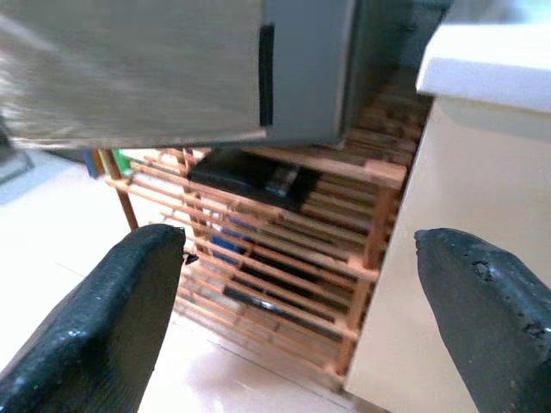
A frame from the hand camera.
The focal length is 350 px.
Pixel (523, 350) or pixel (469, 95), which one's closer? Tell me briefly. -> Pixel (523, 350), it seems.
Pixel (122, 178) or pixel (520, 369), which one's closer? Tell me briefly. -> Pixel (520, 369), it seems.
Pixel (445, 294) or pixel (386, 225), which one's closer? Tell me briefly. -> Pixel (445, 294), it seems.
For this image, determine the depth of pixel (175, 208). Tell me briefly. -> Roughly 76.7 cm from the viewpoint.
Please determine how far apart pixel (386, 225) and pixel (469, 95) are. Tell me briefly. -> Around 22.5 cm, point to point.
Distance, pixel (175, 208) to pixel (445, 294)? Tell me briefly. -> About 72.9 cm apart.
